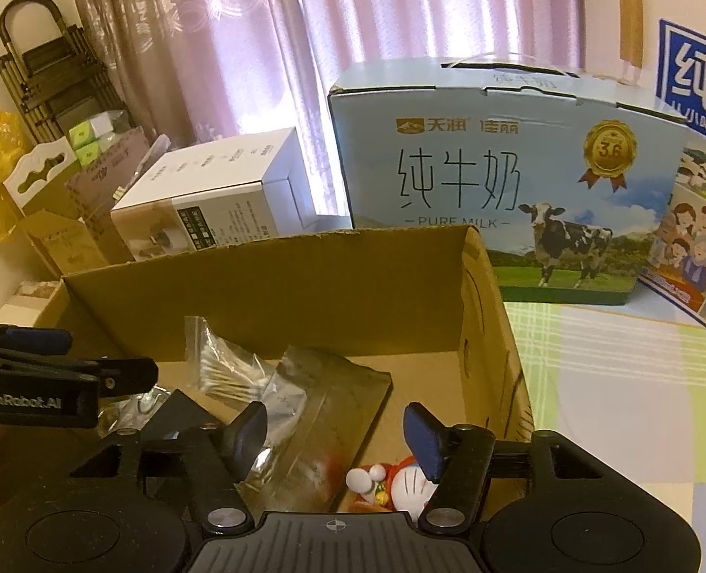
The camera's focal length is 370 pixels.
### Is the distance from the camera to the spot at <345, 249> smaller than the distance from the camera to the spot at <265, 333>?
Yes.

### what is distance of the spot at <609, 207> to the camera
Use centimetres. Use a full sentence.
The spot at <609, 207> lies at roughly 23.9 cm from the camera.

### Could you estimate how far the spot at <203, 270> is from the camera? Use centimetres. Use a full sentence.
Measured from the camera, the spot at <203, 270> is 24.7 cm away.

### Judge whether the spot at <124, 169> lies more than 40 cm away from the camera.
Yes.

### Let me know the depth of the spot at <632, 475>. Use centimetres. Use a full sentence.
In camera coordinates, the spot at <632, 475> has a depth of 19.2 cm.

